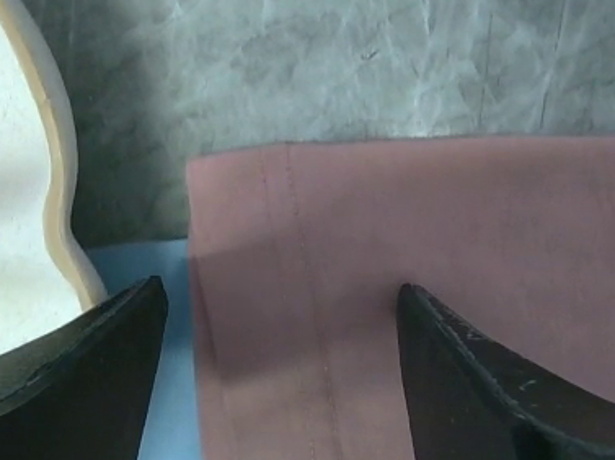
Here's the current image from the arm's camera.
The left/right gap between the gripper fingers and the stitched hem at (305,364) measures 0.7 cm to the right.
